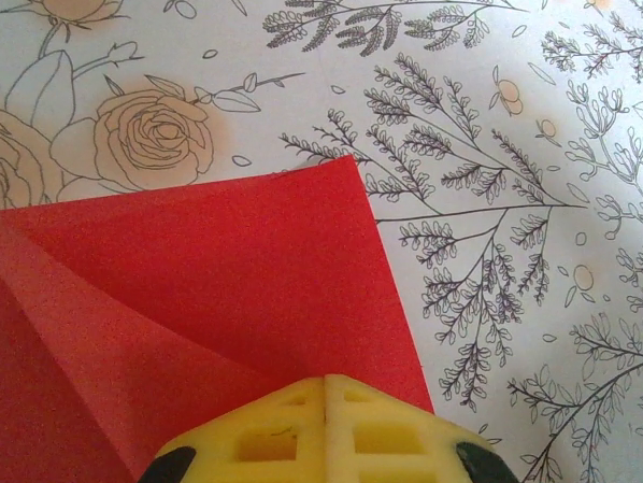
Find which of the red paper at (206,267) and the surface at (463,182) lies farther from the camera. surface at (463,182)
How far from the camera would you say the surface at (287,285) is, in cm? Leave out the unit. 9.9
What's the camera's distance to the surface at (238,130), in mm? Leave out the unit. 106
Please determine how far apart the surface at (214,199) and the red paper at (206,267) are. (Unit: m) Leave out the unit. 0.016
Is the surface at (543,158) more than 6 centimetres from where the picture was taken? yes
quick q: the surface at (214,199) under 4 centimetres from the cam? no
